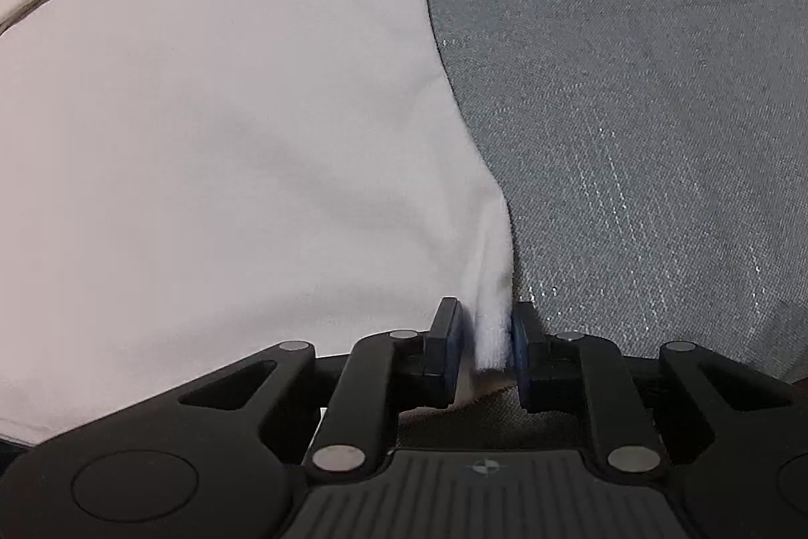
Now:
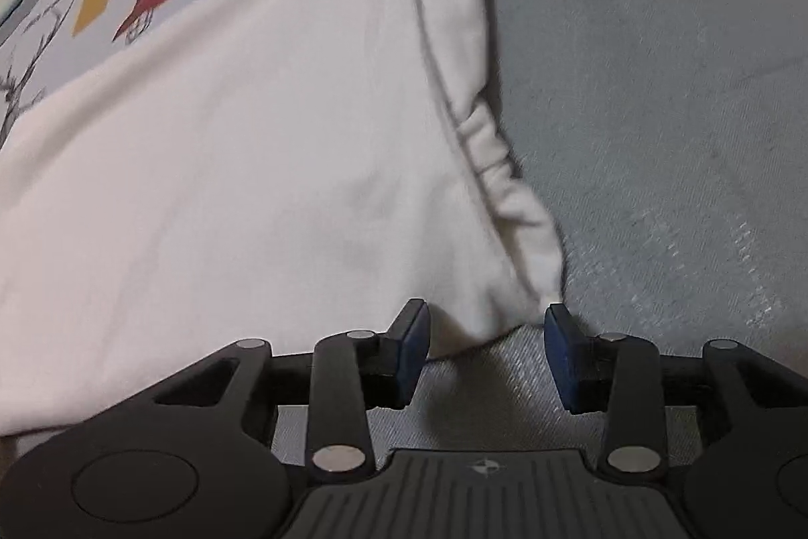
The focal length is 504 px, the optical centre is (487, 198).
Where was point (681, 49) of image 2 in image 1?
out of view
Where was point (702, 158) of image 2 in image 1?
[633, 64]
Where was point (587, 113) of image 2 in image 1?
[532, 14]
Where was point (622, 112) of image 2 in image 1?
[565, 18]
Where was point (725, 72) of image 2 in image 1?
[666, 3]
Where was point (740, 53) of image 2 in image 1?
out of view
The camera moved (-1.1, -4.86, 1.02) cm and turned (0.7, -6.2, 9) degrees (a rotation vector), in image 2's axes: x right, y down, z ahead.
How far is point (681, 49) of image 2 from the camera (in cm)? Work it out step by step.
Match in image 1: out of view, so can't triangulate
Depth ≈ 20.2 cm
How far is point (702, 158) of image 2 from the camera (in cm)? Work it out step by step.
Match in image 1: (633, 64)
Lens distortion: too large to triangulate
Depth ≈ 18.3 cm
